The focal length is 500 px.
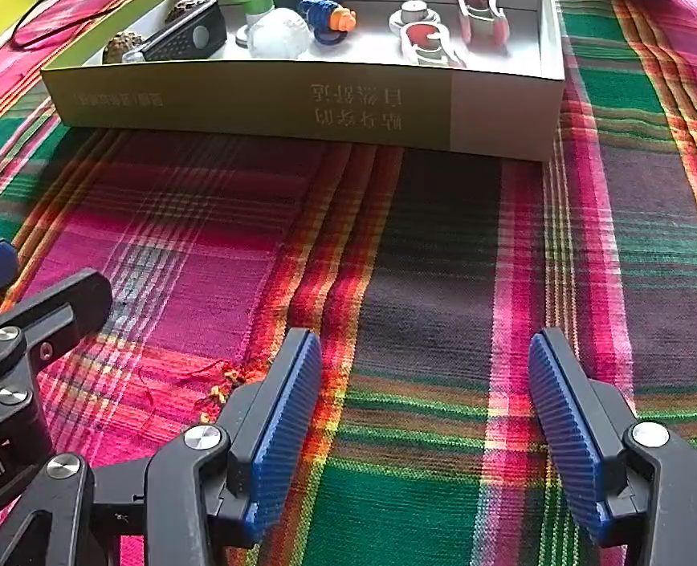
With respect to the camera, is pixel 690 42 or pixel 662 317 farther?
pixel 690 42

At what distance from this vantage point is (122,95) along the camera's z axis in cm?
19.4

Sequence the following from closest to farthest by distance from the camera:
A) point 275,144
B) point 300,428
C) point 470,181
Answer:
1. point 300,428
2. point 470,181
3. point 275,144

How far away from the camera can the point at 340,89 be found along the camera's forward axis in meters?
0.16

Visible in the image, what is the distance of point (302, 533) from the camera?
104mm

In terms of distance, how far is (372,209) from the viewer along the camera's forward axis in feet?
0.53

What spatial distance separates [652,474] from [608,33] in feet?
0.85

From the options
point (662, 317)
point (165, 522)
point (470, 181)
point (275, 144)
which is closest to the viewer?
point (165, 522)

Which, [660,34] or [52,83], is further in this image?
[660,34]

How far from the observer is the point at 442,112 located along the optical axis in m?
0.16

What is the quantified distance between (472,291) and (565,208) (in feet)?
0.16

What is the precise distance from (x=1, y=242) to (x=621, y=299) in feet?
0.71

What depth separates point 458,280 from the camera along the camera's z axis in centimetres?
14.1

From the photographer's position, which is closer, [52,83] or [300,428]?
[300,428]

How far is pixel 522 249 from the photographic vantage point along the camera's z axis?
5.72 inches

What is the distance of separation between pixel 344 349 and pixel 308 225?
48 mm

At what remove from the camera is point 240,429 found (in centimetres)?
8.4

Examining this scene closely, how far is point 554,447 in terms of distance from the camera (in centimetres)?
9.0

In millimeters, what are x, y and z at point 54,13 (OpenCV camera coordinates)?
(-307, -249, 375)

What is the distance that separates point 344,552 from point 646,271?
0.12 metres

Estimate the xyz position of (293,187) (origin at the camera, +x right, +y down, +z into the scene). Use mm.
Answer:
(-20, -34, 174)

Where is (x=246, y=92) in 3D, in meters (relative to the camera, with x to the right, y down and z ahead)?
(-0.040, -0.070, 0.174)

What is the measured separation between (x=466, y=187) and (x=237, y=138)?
98 millimetres
